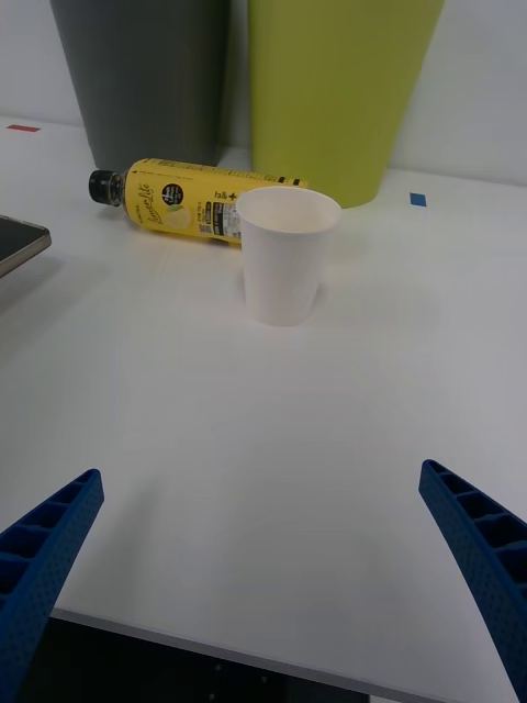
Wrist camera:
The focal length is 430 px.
From the camera's viewpoint, the farther of the bench at (275, 439) and pixel (100, 59) is pixel (100, 59).
From the viewpoint of this photo, pixel (447, 375) is 300 millimeters away.
Seen from the camera, pixel (300, 413) lies at a depth of 265 millimeters.
Out of pixel (460, 103) and pixel (208, 611), closest to the camera is pixel (208, 611).
